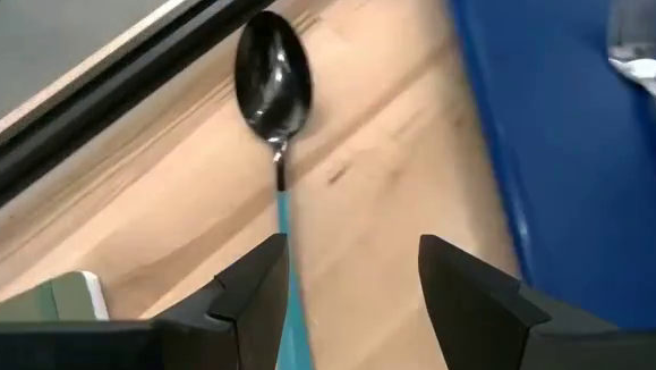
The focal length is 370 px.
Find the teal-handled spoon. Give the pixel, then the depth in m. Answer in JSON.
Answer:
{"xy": [273, 90], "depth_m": 0.193}

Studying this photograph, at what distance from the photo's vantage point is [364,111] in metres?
0.20

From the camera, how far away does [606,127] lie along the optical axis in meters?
0.19

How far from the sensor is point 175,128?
0.20 m

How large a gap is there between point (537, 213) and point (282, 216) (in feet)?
0.42

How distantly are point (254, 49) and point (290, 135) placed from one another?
0.05m

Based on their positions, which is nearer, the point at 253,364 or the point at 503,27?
the point at 253,364

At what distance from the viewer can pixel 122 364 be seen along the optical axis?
0.04 meters

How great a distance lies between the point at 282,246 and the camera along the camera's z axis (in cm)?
9.5

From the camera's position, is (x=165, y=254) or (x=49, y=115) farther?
(x=49, y=115)

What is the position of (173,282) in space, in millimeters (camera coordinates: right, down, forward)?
(-74, 46, 174)

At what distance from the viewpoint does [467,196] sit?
0.610ft

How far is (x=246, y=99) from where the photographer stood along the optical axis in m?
0.20

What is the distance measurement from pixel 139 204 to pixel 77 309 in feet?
0.18

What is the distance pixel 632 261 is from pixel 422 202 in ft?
0.34

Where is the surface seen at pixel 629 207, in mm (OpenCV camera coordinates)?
(151, 11, 181)

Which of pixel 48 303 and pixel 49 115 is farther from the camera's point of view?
pixel 49 115

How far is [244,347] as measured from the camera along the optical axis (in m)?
0.07
